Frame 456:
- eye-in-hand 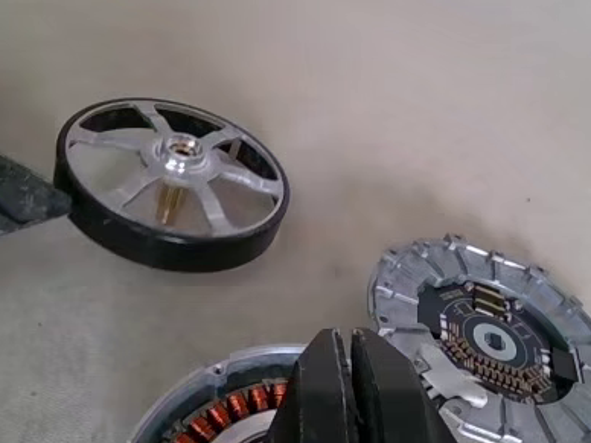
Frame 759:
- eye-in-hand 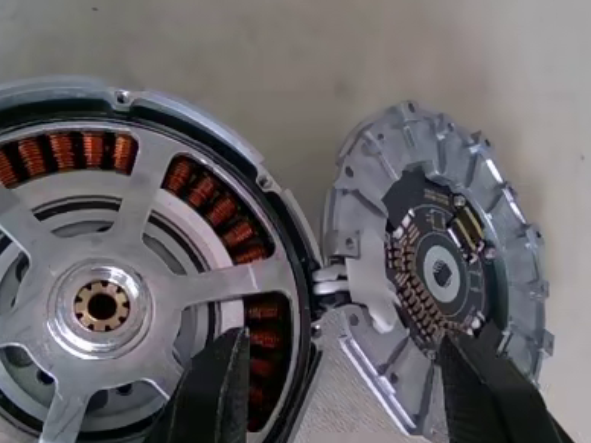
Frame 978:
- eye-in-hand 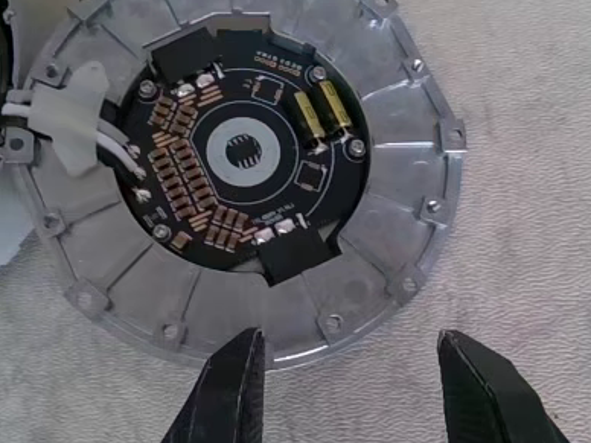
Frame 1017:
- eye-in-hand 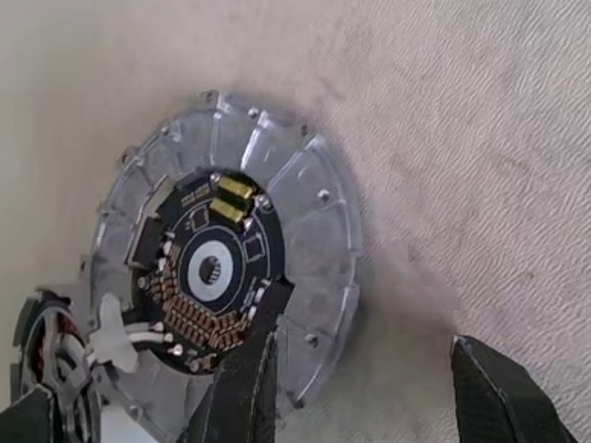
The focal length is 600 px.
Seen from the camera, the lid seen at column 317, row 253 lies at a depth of 5.0 inches.
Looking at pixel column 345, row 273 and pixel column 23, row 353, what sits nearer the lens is pixel column 345, row 273.
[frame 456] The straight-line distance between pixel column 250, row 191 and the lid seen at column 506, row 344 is 4.2 inches.
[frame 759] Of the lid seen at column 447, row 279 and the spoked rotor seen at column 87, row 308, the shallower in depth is the spoked rotor.
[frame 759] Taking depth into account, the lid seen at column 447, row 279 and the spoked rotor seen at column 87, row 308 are 3.8 inches apart.
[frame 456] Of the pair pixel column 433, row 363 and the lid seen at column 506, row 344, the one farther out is the lid seen at column 506, row 344.
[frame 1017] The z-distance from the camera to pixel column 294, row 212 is 5.3 inches.
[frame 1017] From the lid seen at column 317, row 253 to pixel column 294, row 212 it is 0.5 inches.
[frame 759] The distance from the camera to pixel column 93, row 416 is 4.3 inches.
